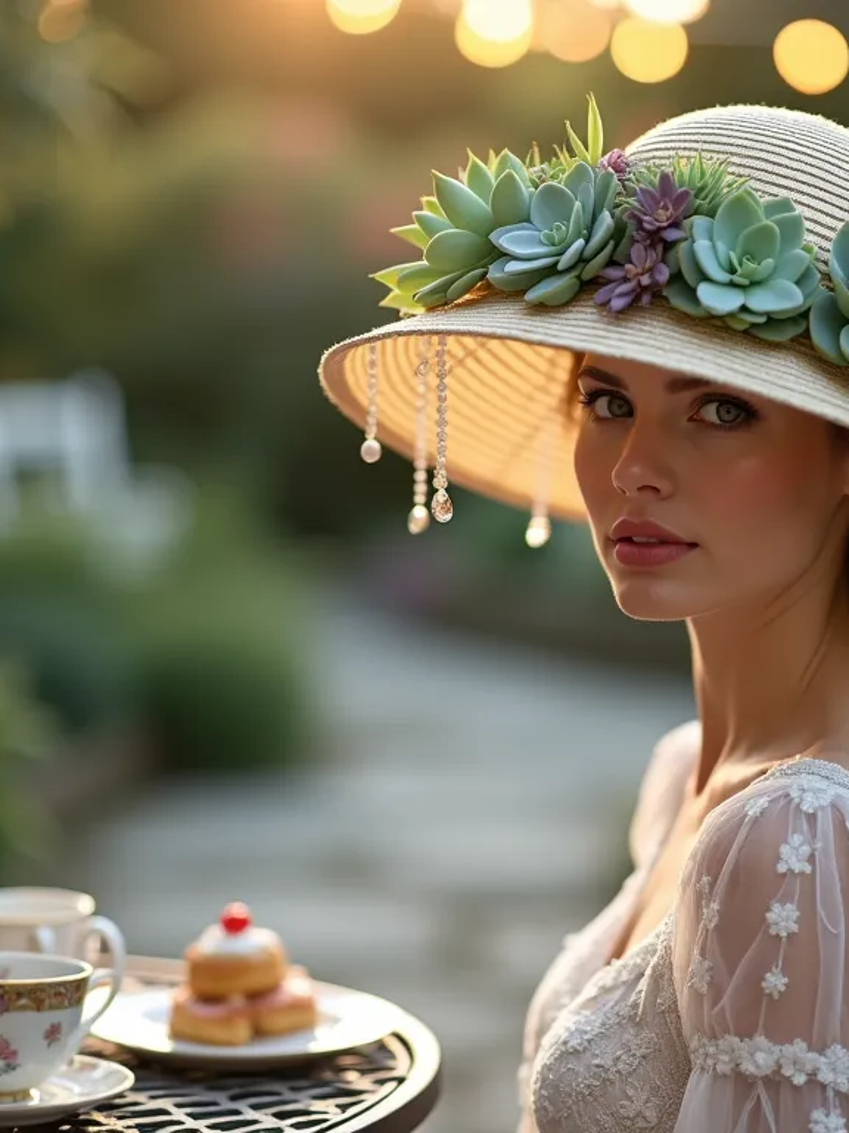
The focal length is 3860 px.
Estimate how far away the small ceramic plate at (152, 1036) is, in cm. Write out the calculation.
Endpoints: (90, 1032), (403, 1023)
Actual size ≈ 17.0 cm
Apparent size = √((403 − 90)² + (1032 − 1023)²) = 313 px
Depth = focal length × actual size ÷ apparent size = 3860 × 17.0 ÷ 313 = 209.6 cm
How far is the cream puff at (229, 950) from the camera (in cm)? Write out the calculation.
Endpoints: (184, 953), (286, 953)
Actual size ≈ 5.6 cm
Apparent size = 286 − 184 = 102 px
Depth = focal length × actual size ÷ apparent size = 3860 × 5.6 ÷ 102 = 211.9 cm
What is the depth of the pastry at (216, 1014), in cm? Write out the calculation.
Endpoints: (169, 1015), (253, 1029)
Actual size ≈ 4.6 cm
Apparent size = √((253 − 169)² + (1029 − 1015)²) = 85 px
Depth = focal length × actual size ÷ apparent size = 3860 × 4.6 ÷ 85 = 208.9 cm
